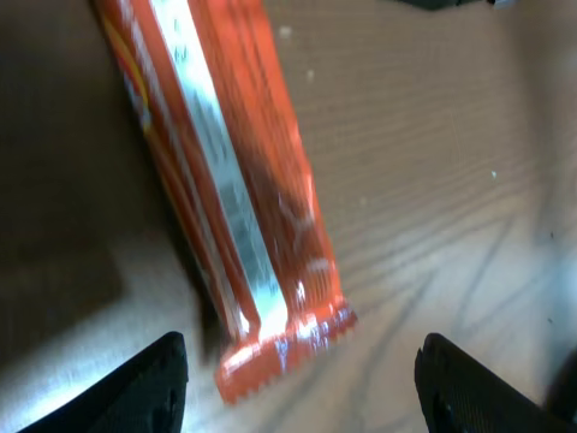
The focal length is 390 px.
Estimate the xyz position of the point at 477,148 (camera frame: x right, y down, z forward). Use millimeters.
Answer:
(119, -43, 241)

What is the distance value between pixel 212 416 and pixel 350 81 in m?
0.14

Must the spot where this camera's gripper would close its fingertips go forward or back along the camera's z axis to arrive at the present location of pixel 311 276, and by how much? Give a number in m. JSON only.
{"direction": "forward", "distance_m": 0.030}

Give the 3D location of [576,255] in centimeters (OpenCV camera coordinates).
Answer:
(29.6, 4.0, 38.9)

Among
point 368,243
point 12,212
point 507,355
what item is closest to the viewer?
point 12,212

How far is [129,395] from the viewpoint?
0.07m

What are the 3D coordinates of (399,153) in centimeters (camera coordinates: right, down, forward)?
(5.5, -3.1, 19.0)

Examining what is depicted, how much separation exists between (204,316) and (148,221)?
0.04m

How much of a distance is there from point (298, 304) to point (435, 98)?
0.15 m

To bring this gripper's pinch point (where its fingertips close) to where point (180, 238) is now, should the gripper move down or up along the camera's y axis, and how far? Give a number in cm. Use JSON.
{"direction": "up", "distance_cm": 2.7}

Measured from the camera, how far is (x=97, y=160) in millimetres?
106

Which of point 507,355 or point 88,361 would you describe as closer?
point 88,361

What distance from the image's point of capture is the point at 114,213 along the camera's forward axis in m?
0.11

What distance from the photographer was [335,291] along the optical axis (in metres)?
0.13

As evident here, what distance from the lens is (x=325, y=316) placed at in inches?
5.17

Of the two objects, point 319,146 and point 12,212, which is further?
point 319,146

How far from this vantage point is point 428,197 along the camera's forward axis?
0.21 meters

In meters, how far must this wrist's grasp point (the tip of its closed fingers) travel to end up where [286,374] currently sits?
0.06

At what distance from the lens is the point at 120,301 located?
11.1 centimetres

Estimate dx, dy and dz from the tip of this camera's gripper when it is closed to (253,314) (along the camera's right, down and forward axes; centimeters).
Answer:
(-1.2, -0.6, 1.8)

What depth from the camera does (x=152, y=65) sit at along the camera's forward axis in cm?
9.9

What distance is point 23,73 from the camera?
0.310ft

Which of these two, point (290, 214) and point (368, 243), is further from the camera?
point (368, 243)

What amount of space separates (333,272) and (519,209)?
8.75 inches

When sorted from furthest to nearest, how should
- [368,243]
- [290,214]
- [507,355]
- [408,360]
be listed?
1. [507,355]
2. [408,360]
3. [368,243]
4. [290,214]

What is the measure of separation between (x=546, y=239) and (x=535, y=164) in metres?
0.07

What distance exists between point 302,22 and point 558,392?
1.404ft
